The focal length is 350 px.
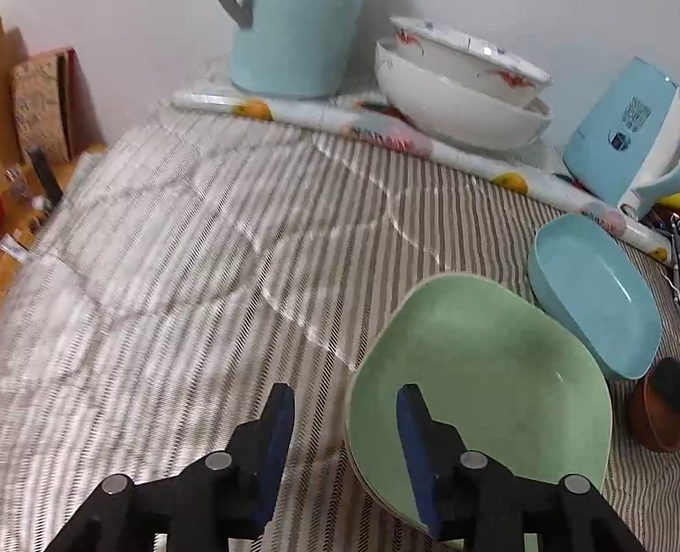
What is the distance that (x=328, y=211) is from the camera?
0.244m

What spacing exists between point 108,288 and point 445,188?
0.870ft

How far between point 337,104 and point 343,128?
2.74 inches

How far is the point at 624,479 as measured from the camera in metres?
0.156

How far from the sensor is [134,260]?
193 mm

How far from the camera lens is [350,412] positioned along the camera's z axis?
130 mm

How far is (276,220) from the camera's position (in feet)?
0.759

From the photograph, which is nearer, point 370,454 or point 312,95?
point 370,454

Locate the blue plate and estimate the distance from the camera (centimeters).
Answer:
[596,290], 24.7 centimeters

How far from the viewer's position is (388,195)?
10.52 inches

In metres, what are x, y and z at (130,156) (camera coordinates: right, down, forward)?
(-0.176, -0.104, 0.248)

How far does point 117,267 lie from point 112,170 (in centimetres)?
10.5

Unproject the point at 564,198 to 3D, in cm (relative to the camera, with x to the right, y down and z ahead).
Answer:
(22.2, -8.2, 29.6)

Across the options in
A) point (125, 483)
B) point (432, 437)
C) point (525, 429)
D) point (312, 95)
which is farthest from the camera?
point (312, 95)

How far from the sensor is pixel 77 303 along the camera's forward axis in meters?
0.169

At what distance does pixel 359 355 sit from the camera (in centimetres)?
18.5

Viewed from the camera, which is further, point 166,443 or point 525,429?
point 525,429

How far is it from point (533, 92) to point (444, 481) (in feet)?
1.081

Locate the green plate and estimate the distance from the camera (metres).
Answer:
(484, 382), 0.179 metres
